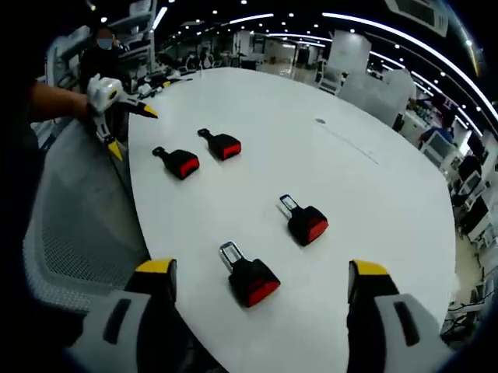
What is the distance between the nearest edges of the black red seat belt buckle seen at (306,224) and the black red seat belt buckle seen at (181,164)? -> 6 inches.
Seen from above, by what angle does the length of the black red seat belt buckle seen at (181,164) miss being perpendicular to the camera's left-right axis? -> 57°.
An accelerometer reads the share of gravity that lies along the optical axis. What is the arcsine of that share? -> 48°.
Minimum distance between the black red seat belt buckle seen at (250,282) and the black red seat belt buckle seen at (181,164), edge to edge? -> 6 inches.
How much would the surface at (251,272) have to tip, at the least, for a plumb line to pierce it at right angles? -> 23°.
